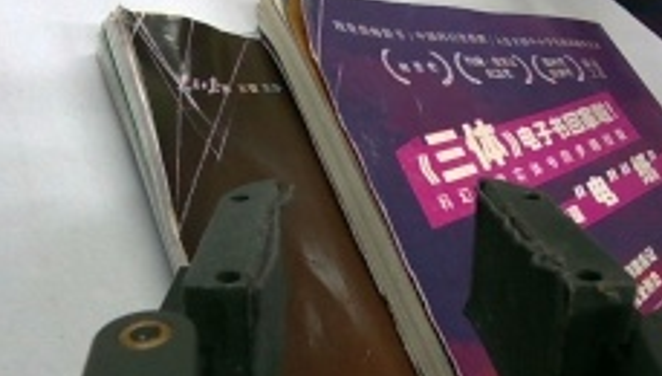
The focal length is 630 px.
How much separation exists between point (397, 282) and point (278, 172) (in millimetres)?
41

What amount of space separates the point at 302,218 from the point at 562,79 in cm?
13.7

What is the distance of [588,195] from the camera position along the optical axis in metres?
0.21

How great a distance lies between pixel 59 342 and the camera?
0.392 feet

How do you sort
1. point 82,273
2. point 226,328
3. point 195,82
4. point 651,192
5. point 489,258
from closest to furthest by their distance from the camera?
point 226,328
point 489,258
point 82,273
point 195,82
point 651,192

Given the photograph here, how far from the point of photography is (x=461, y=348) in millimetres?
144

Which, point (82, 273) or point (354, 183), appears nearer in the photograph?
point (82, 273)

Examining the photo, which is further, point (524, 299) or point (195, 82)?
point (195, 82)

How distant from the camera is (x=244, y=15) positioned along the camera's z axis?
0.20m

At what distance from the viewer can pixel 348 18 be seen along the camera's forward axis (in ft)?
0.61

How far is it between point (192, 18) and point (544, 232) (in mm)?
117

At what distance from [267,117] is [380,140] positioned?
0.03 meters

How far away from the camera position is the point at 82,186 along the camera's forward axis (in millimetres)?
139

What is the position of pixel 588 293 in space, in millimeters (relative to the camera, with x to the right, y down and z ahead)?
(29, 12, 71)

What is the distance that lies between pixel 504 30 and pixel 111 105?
152 mm

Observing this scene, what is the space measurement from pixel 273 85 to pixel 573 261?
116mm

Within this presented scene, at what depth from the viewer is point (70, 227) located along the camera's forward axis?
13.3cm

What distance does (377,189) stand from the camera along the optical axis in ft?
0.52

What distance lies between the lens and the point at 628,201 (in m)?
0.22

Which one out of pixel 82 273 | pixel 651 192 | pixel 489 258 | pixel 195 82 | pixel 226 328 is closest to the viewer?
pixel 226 328

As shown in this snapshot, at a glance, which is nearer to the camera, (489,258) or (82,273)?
(489,258)

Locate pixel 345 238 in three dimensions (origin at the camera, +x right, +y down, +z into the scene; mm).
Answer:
(4, 13, 159)

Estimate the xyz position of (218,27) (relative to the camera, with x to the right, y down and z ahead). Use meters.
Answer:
(-0.031, -0.044, 0.173)
